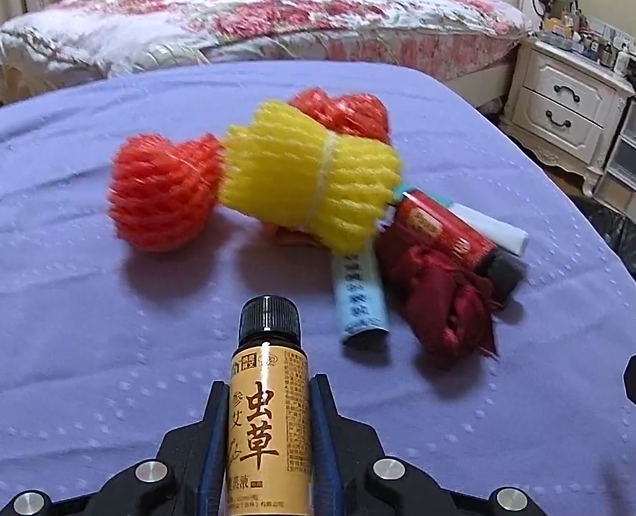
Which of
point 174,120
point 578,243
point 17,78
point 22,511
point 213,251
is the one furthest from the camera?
point 17,78

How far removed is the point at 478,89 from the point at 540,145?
1.569 feet

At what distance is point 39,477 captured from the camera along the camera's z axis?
10.2 centimetres

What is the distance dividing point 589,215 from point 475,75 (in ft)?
3.592

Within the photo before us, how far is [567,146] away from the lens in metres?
1.514

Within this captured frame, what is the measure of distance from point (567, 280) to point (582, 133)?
1.702m

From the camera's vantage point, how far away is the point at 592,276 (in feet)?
0.657

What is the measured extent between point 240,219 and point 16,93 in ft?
6.323

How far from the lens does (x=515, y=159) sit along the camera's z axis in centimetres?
28.9

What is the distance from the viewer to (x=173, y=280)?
0.174 m

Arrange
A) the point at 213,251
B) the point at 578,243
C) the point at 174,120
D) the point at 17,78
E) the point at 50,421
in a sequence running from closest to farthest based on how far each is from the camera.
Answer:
1. the point at 50,421
2. the point at 213,251
3. the point at 578,243
4. the point at 174,120
5. the point at 17,78

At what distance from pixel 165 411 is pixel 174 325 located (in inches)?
1.51

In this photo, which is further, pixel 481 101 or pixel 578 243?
pixel 481 101

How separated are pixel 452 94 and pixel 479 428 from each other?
354 mm

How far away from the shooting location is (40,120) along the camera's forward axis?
30.8 centimetres

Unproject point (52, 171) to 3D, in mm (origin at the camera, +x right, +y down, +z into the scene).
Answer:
(-185, -66, 240)

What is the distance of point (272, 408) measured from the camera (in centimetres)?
10.0

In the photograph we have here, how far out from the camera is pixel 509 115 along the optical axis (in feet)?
5.420

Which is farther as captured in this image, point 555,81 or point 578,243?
point 555,81

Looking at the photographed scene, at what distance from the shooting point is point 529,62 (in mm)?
1452

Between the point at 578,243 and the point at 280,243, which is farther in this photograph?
the point at 578,243

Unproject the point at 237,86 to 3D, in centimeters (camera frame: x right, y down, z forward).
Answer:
(-7.2, -16.4, 35.6)

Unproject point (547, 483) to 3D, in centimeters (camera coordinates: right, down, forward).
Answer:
(8.9, 8.0, 11.7)
